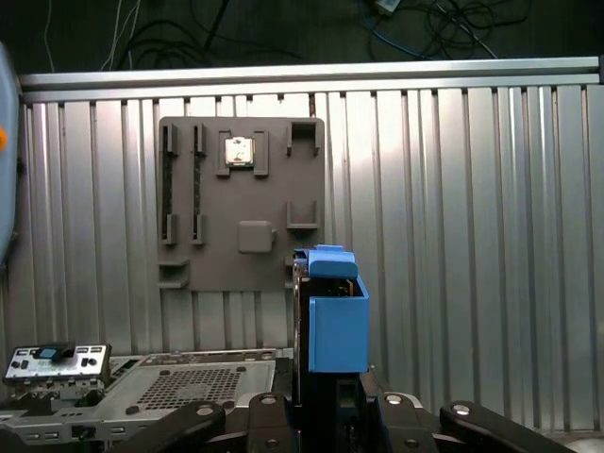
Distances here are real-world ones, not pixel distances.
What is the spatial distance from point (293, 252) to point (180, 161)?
0.179 metres

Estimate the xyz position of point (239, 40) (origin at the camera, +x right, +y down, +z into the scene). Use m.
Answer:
(-0.222, -0.677, 1.311)

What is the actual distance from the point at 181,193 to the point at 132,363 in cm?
20.8

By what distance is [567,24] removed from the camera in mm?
1340

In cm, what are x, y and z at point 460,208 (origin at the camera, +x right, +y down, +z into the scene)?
(20.4, -3.1, 48.1)

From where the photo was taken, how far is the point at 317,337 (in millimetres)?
117

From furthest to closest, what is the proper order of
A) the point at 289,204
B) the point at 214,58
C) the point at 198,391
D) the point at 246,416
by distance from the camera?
the point at 214,58 → the point at 289,204 → the point at 198,391 → the point at 246,416

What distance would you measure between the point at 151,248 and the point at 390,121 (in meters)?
0.346

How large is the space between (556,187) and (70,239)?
634mm

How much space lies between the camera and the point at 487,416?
0.103 m

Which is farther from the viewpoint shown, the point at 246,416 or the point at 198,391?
the point at 198,391

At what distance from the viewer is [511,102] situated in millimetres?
483

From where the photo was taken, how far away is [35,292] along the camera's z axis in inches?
18.45

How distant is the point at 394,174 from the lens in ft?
1.574

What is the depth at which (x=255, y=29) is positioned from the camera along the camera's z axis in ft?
4.302

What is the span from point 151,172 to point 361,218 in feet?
0.898

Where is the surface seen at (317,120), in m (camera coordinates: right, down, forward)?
(0.019, -0.139, 0.467)

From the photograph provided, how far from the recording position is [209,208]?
46.5cm

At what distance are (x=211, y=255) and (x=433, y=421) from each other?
38.9 cm

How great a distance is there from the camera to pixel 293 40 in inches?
51.75

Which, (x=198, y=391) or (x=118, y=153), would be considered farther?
(x=118, y=153)

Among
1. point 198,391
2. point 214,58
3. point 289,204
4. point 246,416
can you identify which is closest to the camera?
point 246,416

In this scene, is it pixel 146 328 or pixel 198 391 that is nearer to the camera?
pixel 198 391
